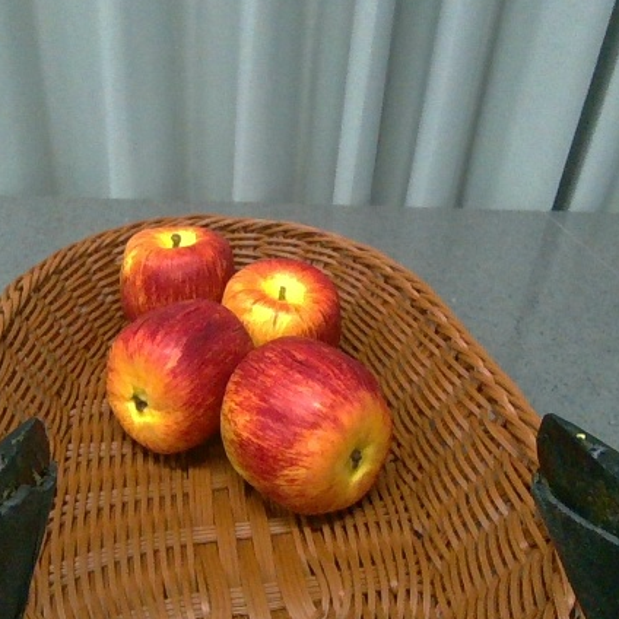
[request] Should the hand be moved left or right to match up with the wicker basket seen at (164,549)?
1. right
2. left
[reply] 2.
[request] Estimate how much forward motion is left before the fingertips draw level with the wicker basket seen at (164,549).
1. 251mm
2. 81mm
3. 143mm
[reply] 2.
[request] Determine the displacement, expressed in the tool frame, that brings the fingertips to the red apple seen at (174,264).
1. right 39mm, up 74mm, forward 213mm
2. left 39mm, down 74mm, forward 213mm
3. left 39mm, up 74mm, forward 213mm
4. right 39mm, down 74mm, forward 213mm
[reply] 2.
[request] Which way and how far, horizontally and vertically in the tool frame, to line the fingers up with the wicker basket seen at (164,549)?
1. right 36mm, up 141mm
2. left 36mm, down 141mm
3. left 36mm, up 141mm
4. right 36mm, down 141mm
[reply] 2.
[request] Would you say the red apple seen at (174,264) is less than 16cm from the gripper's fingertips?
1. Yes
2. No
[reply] 2.
